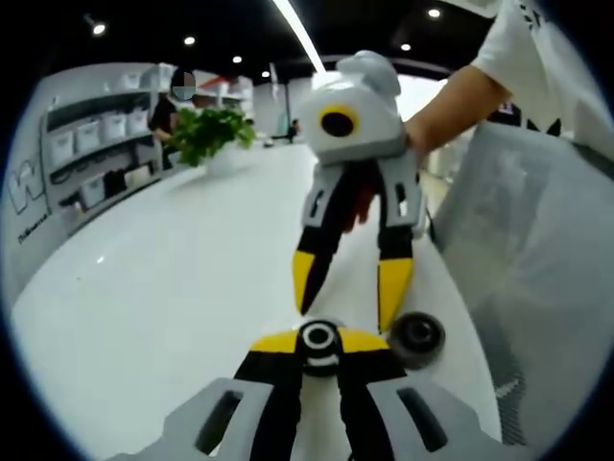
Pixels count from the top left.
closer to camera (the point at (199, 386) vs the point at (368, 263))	the point at (199, 386)
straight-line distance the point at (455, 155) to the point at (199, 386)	162.7 in
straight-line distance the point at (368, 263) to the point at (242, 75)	195.3 in
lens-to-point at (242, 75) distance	128.3 in
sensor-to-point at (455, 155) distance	112.6 in
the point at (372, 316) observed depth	6.0 in
